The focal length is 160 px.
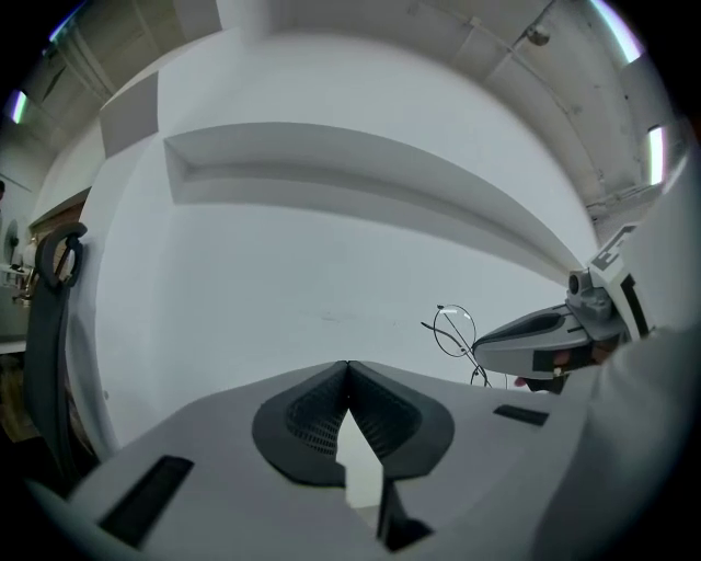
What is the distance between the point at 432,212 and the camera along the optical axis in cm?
42.9

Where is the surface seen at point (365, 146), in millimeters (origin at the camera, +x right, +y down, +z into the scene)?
(35, -298, 304)

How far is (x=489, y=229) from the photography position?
0.467 metres

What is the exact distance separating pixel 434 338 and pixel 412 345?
69 millimetres

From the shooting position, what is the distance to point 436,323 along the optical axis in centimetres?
41.2

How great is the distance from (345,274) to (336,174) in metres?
0.266

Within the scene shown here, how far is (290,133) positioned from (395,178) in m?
0.279

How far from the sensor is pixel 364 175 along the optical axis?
0.395 metres

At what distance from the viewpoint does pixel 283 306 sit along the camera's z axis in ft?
1.180

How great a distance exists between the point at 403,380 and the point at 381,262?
346mm

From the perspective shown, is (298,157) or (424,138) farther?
(298,157)

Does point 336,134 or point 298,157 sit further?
point 298,157

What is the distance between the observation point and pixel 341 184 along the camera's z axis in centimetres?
39.1

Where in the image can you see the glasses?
(452, 329)

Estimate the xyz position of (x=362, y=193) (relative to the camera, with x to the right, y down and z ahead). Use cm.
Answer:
(3.3, -22.9, 39.9)

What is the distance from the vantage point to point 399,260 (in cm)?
40.5

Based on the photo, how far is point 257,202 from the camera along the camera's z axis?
360mm
